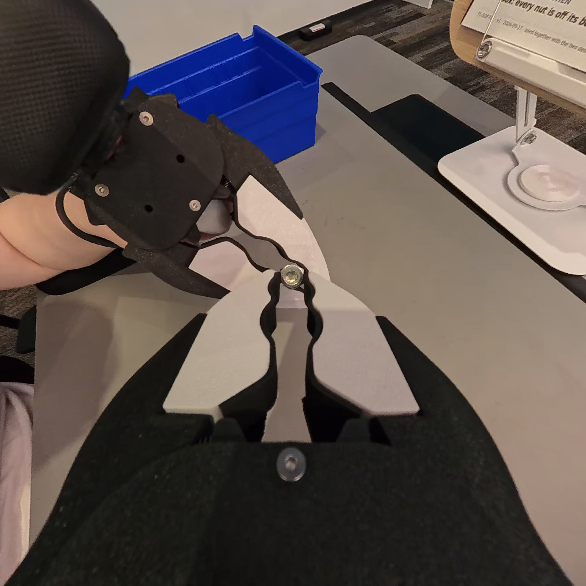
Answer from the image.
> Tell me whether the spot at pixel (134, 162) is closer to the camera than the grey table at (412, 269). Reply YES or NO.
YES
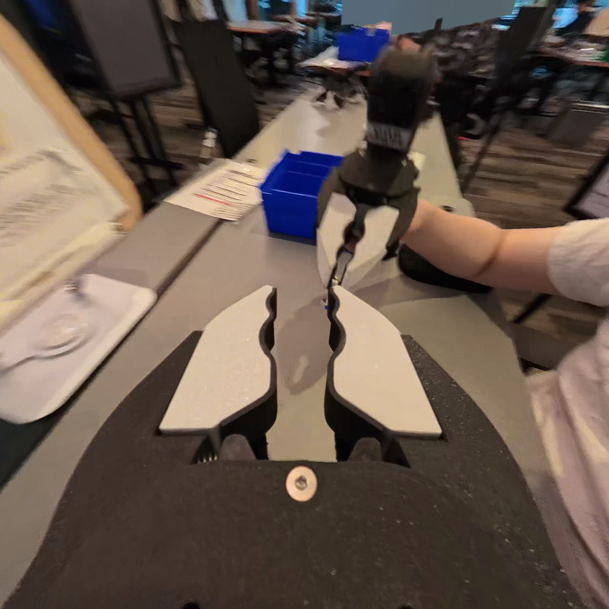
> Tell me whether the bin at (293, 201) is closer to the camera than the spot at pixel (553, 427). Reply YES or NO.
NO
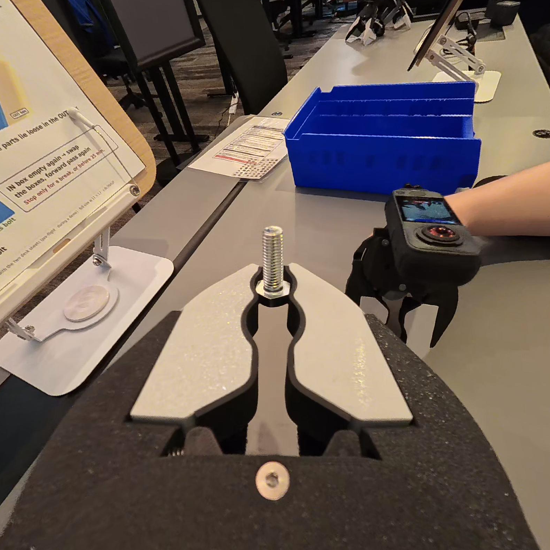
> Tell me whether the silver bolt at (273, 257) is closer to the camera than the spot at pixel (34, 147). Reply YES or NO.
YES
